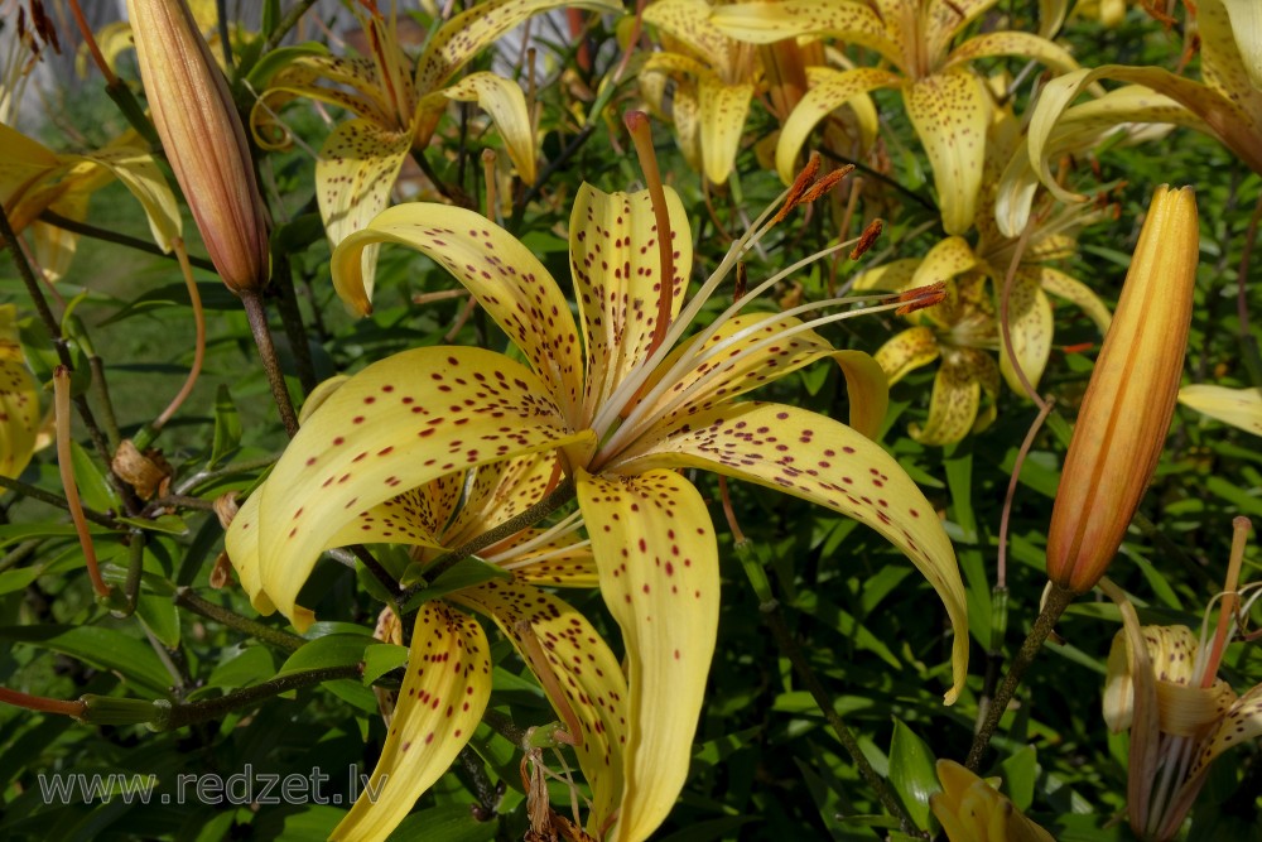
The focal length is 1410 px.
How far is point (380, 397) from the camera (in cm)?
25.6
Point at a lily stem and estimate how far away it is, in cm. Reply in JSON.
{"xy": [1017, 670], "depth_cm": 29.3}
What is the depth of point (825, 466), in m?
0.275
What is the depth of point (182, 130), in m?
0.279
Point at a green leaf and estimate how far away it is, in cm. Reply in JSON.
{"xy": [913, 773], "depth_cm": 32.2}
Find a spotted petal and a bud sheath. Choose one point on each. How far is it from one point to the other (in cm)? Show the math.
Spotted petal: at (395, 448), depth ≈ 25.1 cm
Bud sheath: at (1127, 398), depth ≈ 26.5 cm
Offset across the image ≈ 13.6 cm
Depth offset = 26.5 - 25.1 = 1.4 cm
Distance = √(offset across the image² + depth offset²) = √(13.6² + 1.4²) = 13.7 cm
